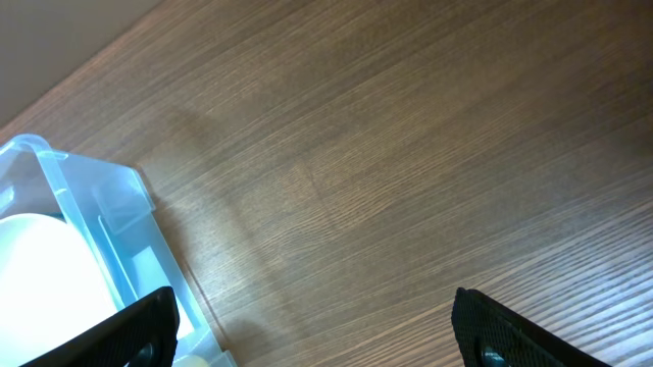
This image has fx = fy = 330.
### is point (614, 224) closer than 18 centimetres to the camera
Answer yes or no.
No

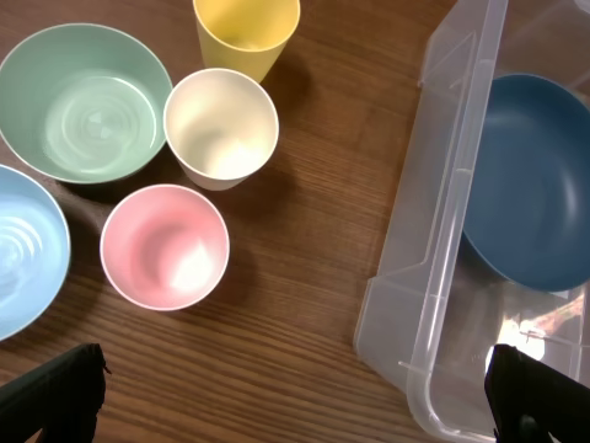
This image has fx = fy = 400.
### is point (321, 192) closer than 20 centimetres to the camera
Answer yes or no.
No

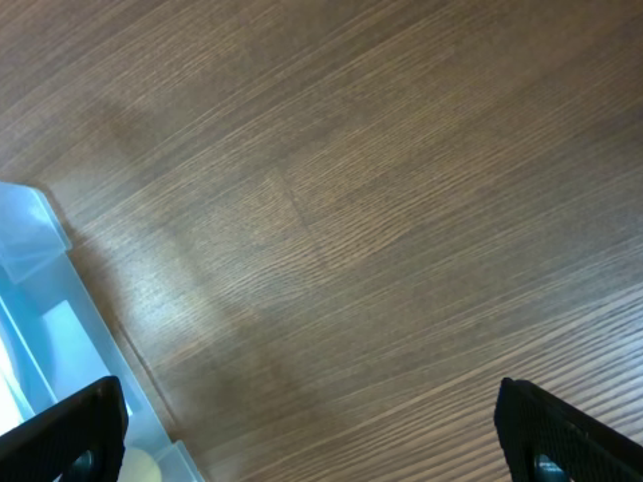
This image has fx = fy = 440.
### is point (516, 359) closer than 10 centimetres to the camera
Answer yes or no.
No

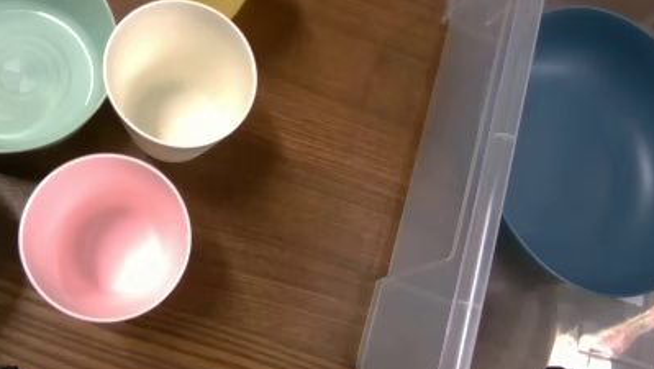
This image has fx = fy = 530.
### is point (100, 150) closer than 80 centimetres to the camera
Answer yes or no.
Yes

